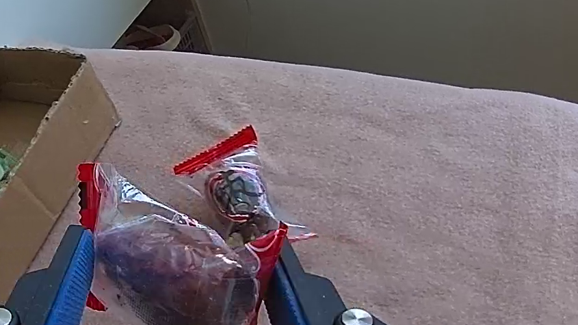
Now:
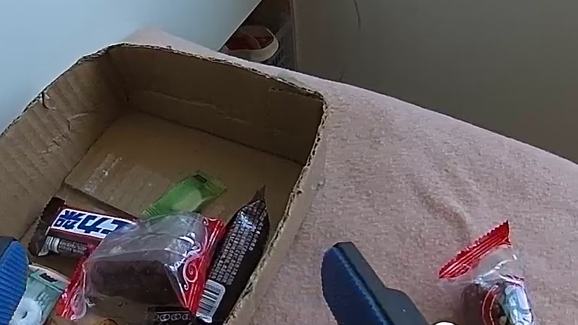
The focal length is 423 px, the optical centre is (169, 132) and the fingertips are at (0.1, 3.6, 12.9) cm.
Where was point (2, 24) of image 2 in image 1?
out of view
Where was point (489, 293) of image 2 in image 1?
[211, 180]
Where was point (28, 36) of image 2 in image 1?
out of view
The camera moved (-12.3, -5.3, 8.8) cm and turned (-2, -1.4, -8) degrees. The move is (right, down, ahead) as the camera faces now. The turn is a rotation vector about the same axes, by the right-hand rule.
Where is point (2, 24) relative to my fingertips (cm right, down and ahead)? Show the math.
Same point in image 1: out of view, so can't triangulate
Estimated depth: about 29.6 cm
Right of the camera: about -12.7 cm
Down from the camera: about -8.1 cm
Offset = (right, down, depth) - fingertips = (-12.7, -8.1, 29.6) - (0.1, 3.6, 12.9) = (-12.8, -11.7, 16.7) cm
Would closing now pinch that exact spot? no
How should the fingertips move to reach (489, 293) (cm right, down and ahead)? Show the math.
Same point in image 1: (211, 180)
Lens distortion: too large to triangulate
Estimated depth: about 14.4 cm
Right of the camera: about 14.9 cm
Down from the camera: about 7.5 cm
Offset = (right, down, depth) - fingertips = (14.9, 7.5, 14.4) - (0.1, 3.6, 12.9) = (14.8, 3.9, 1.5) cm
Would closing now pinch that exact spot? no
